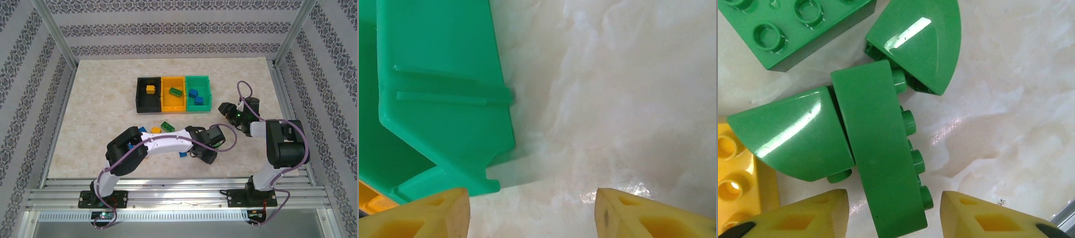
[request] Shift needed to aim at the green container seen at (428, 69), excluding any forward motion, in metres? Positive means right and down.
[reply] -0.053, -0.026
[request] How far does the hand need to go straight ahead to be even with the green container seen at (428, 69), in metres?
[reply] 0.063
